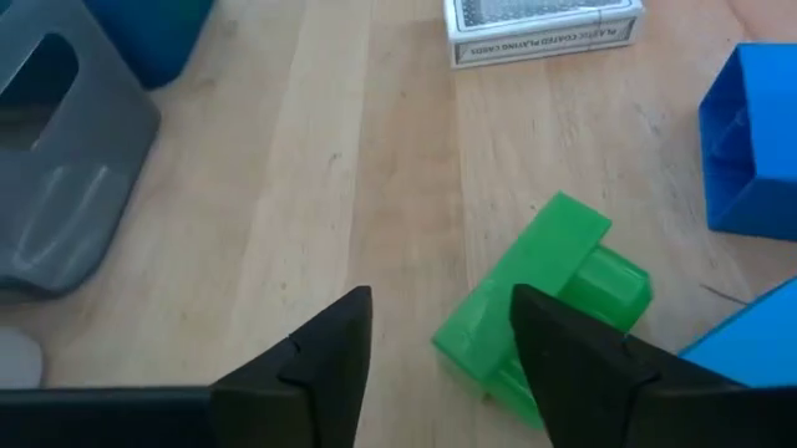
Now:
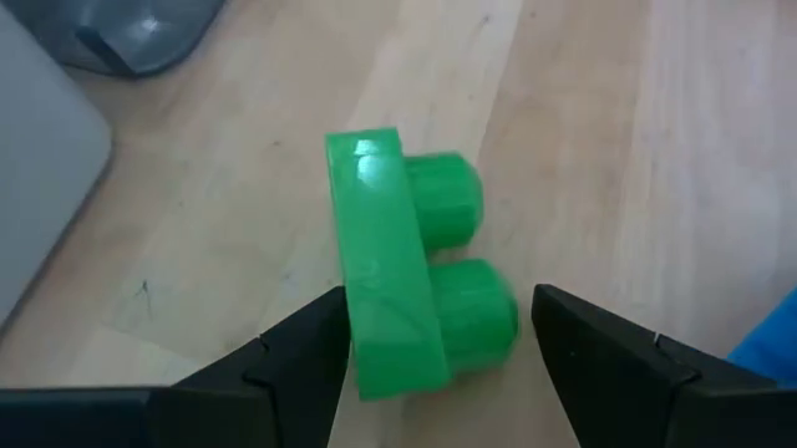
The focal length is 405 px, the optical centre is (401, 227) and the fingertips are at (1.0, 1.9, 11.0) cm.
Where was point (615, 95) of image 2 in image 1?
[444, 187]
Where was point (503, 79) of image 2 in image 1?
[356, 200]
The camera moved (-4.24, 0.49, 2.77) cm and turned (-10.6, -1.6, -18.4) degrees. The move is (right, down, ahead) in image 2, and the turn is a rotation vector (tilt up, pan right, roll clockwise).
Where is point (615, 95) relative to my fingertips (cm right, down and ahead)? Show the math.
In image 1: (444, 187)
Lens distortion: small
Without the rotation = (444, 187) rotated by (10.6, 1.6, 18.4) degrees = (480, 128)
Disparity in x = 480 − 615 = -135 px
Pixels from centre = 480 − 401 = 79 px
Depth = (focal length × move right − pixels from centre × move ahead) / disparity = (405 × (-4.24) − 79 × 2.77) / (-135) = (-1717.2 − 218.83) / (-135) = -1936.03 / (-135) = 14.3 cm
Right of the camera = (x − centre x) × depth / focal length = (615 − 401) × 14.3 / 405 = 7.6 cm
Down from the camera = (y − centre y) × depth / focal length = (95 − 227) × 14.3 / 405 = -4.7 cm
Offset = (right, down, depth) − fingertips = (7.6, -4.7, 14.3) − (1.0, 1.9, 11.0) = (6.6, -6.6, 3.3) cm
Would the fingertips close on that exact spot? no
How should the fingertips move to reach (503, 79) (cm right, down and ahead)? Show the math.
In image 1: (356, 200)
Lens distortion: small
Without the rotation = (356, 200) rotated by (10.6, 1.6, 18.4) degrees = (389, 113)
Disparity in x = 389 − 503 = -114 px
Pixels from centre = 389 − 401 = -12 px
Depth = (focal length × move right − pixels from centre × move ahead) / disparity = (405 × (-4.24) − (-12) × 2.77) / (-114) = (-1717.2 − (-33.24)) / (-114) = -1683.96 / (-114) = 14.8 cm
Right of the camera = (x − centre x) × depth / focal length = (503 − 401) × 14.8 / 405 = 3.7 cm
Down from the camera = (y − centre y) × depth / focal length = (79 − 227) × 14.8 / 405 = -5.4 cm
Offset = (right, down, depth) − fingertips = (3.7, -5.4, 14.8) − (1.0, 1.9, 11.0) = (2.7, -7.3, 3.8) cm
Would the fingertips close on that exact spot? no
